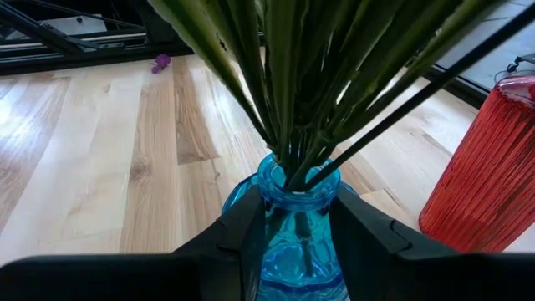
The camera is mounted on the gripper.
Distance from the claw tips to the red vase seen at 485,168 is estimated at 113mm.
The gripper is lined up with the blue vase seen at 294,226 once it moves 2mm to the left and 3mm down.
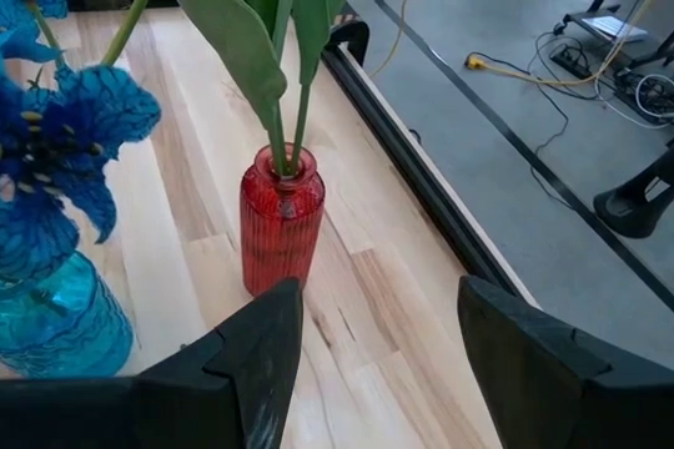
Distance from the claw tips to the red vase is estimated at 139mm.
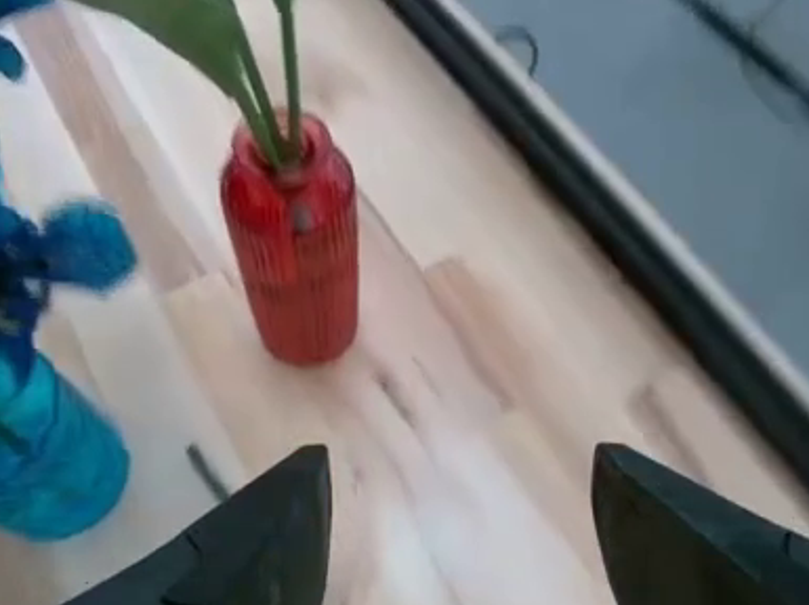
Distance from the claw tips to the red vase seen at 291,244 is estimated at 167mm.
